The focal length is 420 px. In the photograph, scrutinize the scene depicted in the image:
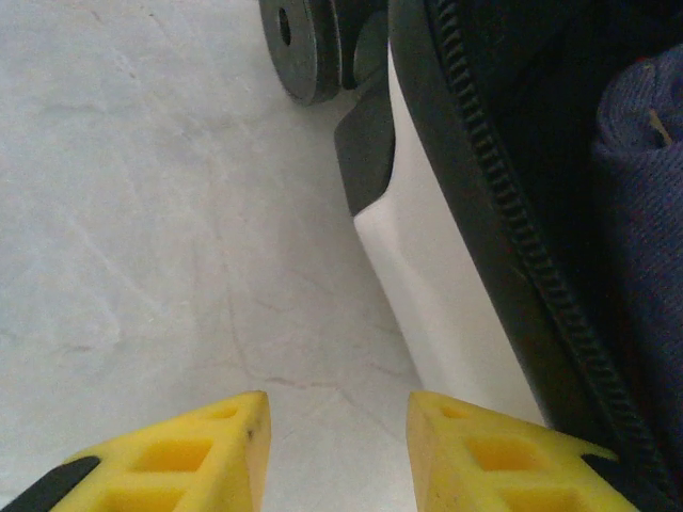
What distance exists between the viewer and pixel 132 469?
6.1 centimetres

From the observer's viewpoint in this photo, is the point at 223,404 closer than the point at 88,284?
Yes

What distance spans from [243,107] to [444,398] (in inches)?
5.52

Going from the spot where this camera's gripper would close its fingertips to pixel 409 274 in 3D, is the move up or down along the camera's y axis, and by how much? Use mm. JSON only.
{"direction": "up", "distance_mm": 30}

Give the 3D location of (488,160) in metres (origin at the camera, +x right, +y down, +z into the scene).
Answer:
(0.027, -0.017, 0.074)

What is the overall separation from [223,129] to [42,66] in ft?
0.230

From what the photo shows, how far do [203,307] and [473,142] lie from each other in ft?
0.391

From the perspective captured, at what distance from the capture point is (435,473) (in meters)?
0.069

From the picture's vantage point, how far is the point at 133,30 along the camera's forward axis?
167 millimetres

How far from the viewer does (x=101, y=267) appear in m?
0.153

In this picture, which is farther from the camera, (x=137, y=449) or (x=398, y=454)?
(x=398, y=454)

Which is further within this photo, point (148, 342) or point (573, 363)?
point (148, 342)

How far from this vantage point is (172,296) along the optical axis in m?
0.157

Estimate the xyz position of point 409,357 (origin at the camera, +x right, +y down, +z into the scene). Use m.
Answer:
(0.031, 0.042, 0.173)

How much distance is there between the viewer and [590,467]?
0.060m

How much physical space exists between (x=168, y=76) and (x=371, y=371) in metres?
0.145

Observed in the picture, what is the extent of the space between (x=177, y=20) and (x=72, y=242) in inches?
3.92

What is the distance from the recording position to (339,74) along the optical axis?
0.485 feet

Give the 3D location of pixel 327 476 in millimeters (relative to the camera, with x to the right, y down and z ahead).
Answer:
(-3, 84, 160)

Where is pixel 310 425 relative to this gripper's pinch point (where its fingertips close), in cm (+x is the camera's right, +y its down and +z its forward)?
(-1.1, 3.0, 6.8)

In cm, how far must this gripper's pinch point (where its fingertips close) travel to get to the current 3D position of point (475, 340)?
4.0

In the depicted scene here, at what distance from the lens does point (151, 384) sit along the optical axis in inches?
5.94

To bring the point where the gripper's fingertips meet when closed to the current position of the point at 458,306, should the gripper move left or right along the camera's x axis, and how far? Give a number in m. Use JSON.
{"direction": "right", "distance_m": 0.030}

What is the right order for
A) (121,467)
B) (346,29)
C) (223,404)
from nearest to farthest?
(121,467) < (223,404) < (346,29)

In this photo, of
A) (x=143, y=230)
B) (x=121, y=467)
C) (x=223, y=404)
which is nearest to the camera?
(x=121, y=467)

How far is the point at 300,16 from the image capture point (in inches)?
5.55

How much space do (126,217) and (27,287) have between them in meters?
0.041
